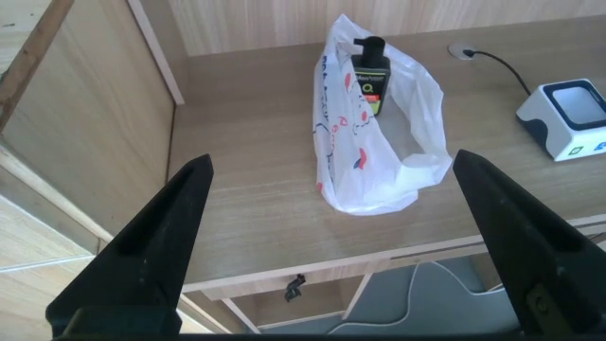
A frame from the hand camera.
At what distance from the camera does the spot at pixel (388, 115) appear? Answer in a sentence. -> The distance between the lens and the spot at pixel (388, 115) is 21.3 in.
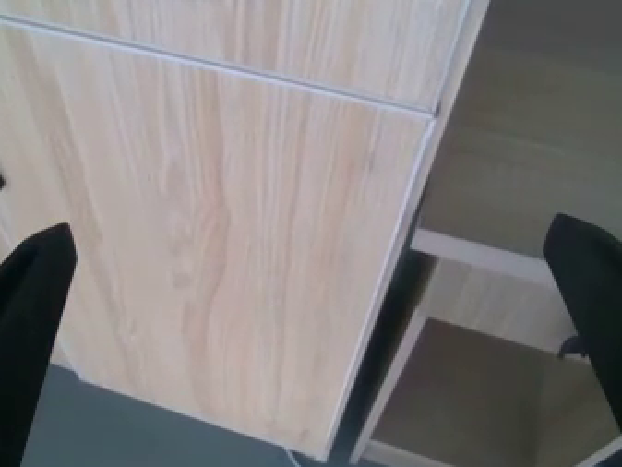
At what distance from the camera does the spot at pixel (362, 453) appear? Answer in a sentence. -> The distance between the lens and the spot at pixel (362, 453) is 41.3 in.
